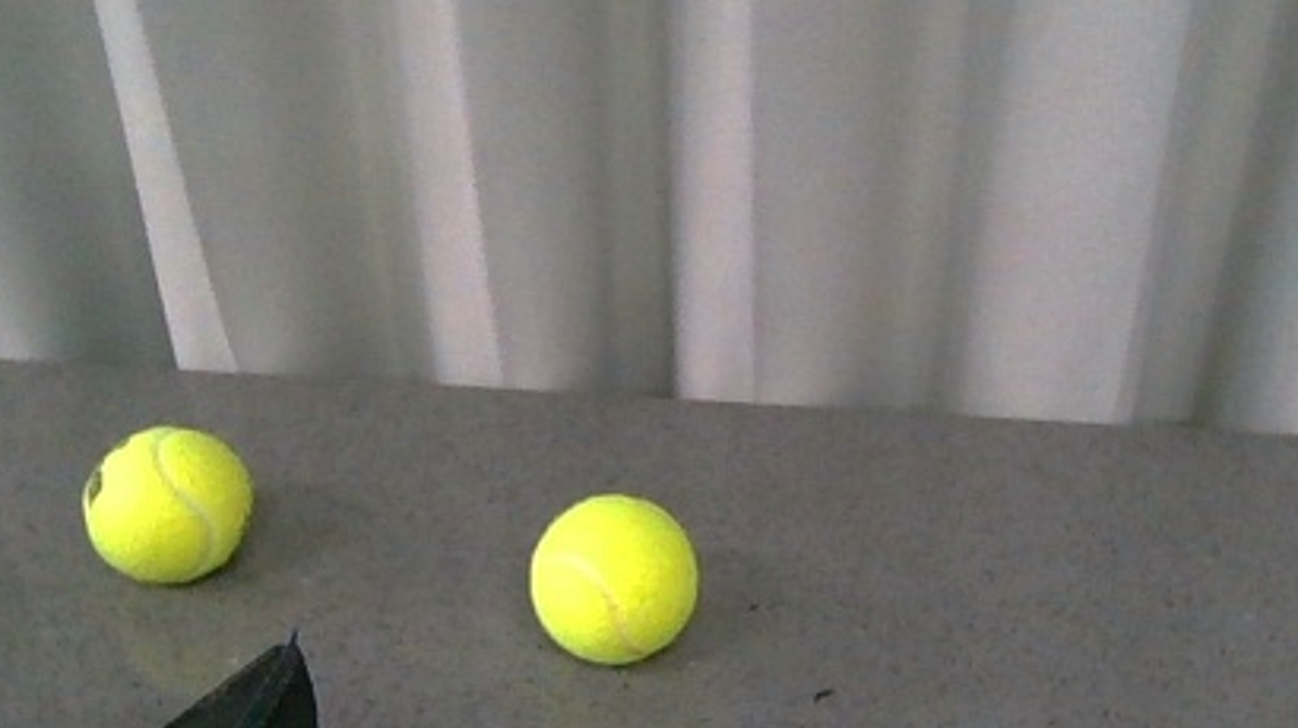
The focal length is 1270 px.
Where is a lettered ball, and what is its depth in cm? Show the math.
Location: (169, 495)
Endpoints: (167, 428), (167, 583)
Size in the image = 583 - 428 = 155 px
True size: about 6.7 cm
Distance = focal length * true size / size in the image = 1270 * 6.7 / 155 = 54.9 cm
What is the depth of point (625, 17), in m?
0.63
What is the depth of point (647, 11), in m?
0.63
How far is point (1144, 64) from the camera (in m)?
0.59
